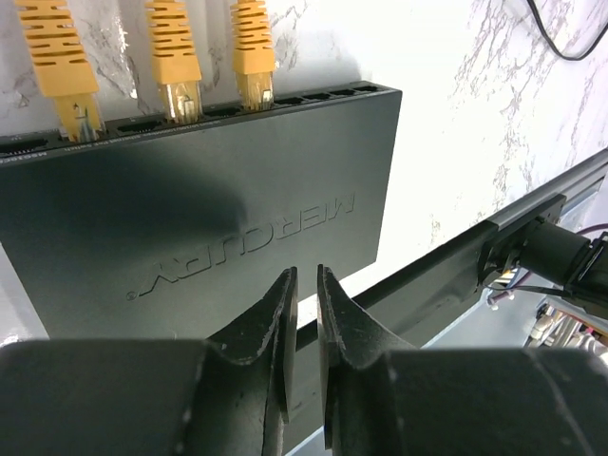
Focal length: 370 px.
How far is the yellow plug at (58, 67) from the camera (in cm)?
9.2
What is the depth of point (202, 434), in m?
0.039
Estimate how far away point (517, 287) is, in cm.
50.0
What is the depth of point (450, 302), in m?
0.402
